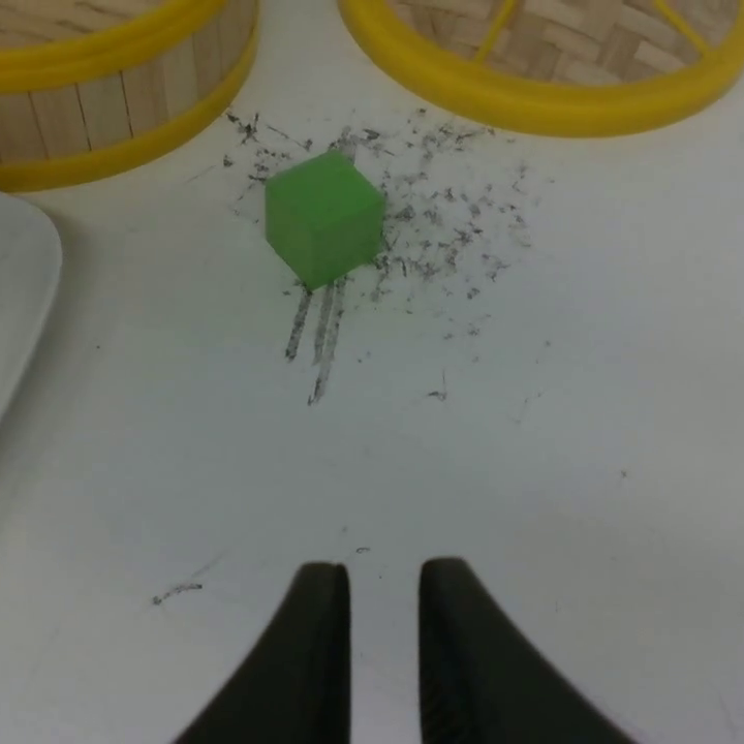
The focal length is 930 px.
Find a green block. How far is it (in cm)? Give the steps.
Position in the image: (320, 199)
Endpoints: (272, 244), (378, 190)
Span in the image = √((378 - 272)² + (244 - 190)²) = 119 px
True span ≈ 4.8 cm
Depth = focal length · true span / span in the image = 930 · 4.8 / 119 = 37.5 cm
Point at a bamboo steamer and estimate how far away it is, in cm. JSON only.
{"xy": [22, 94], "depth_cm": 35.7}
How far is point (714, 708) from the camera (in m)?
0.29
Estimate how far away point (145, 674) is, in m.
0.29
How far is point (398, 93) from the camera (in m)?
0.44
